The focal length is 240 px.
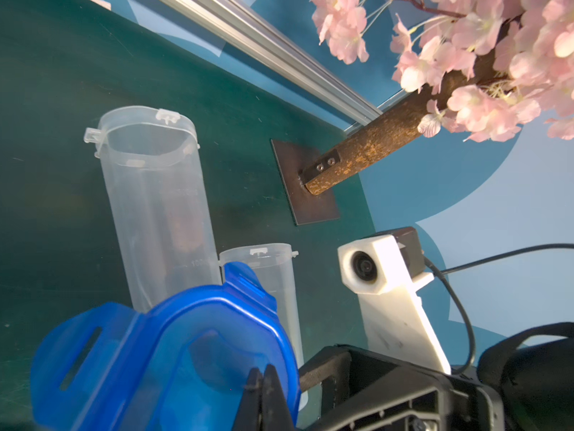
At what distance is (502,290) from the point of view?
19.05 inches

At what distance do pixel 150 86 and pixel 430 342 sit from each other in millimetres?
323

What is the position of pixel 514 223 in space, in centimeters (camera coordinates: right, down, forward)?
(40.1, 1.6, 47.7)

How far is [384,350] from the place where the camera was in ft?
0.53

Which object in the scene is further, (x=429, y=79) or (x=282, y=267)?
(x=429, y=79)

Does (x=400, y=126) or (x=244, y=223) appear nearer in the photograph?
(x=244, y=223)

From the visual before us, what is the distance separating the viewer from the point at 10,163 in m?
0.15

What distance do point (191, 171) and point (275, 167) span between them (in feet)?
0.66

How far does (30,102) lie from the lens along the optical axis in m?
0.17

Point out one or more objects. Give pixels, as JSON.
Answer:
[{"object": "lid", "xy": [164, 353]}]

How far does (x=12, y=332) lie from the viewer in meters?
0.13

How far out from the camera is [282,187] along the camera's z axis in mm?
370

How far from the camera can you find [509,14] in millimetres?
233

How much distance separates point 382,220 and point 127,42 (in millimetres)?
564

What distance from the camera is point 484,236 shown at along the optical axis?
50.3 cm

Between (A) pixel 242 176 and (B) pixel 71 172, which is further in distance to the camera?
(A) pixel 242 176

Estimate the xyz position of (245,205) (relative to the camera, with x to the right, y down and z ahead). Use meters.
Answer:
(-0.055, -0.010, 0.306)

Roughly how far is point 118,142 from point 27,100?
0.10 meters
